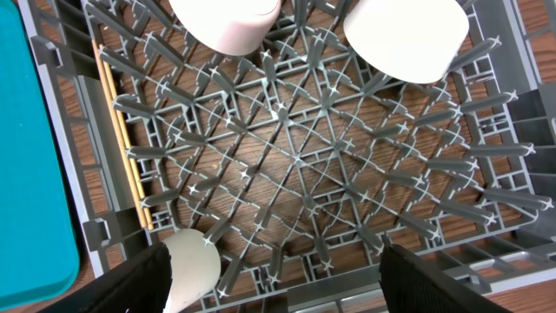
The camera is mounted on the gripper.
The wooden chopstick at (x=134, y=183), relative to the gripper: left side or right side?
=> left
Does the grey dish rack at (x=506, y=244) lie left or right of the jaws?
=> right
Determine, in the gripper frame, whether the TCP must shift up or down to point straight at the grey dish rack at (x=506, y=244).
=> down
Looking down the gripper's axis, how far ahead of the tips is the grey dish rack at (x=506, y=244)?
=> 0.173 metres
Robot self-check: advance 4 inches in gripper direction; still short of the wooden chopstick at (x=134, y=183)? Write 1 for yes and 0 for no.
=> 1
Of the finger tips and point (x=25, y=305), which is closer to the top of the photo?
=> the finger tips
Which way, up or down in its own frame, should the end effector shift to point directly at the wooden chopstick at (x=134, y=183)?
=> down
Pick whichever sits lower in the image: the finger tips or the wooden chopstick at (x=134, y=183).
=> the finger tips
